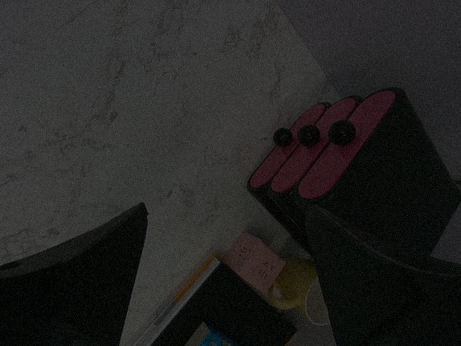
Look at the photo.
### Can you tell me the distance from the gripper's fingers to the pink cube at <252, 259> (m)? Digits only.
0.273

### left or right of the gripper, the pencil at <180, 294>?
left

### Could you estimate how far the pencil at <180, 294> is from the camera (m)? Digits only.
0.405

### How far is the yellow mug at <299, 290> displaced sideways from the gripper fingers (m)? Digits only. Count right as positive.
0.103

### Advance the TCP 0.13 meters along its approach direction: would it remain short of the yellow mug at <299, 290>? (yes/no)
no

